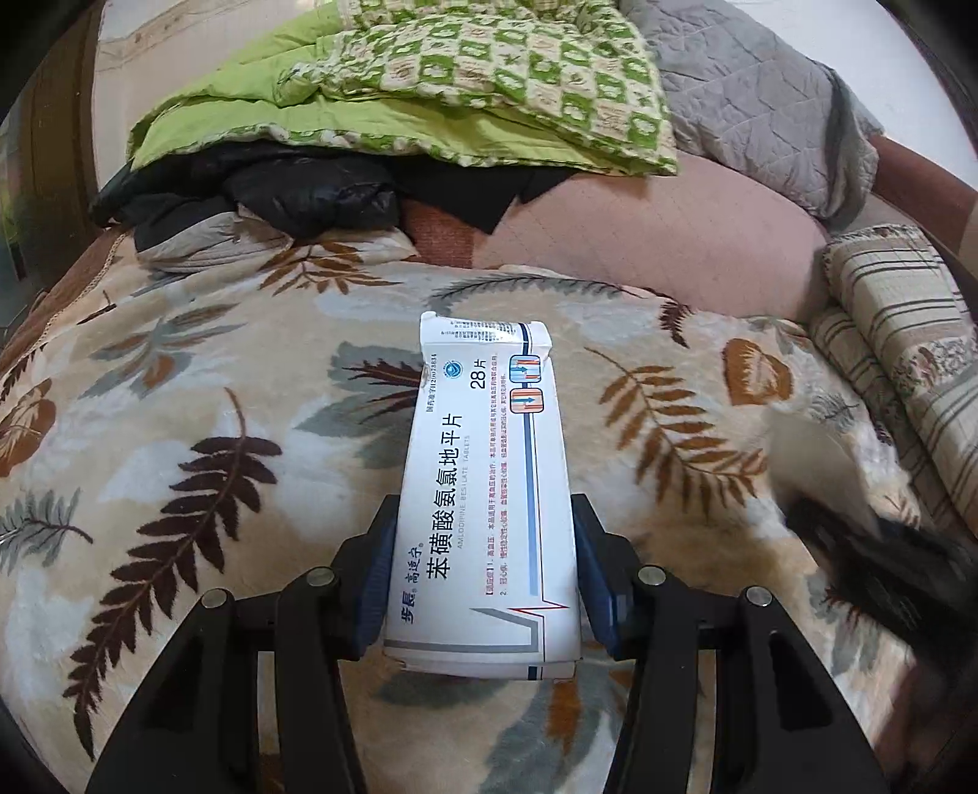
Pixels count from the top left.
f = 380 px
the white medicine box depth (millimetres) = 109
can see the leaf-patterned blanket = YES
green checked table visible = NO
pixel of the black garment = x=294, y=190
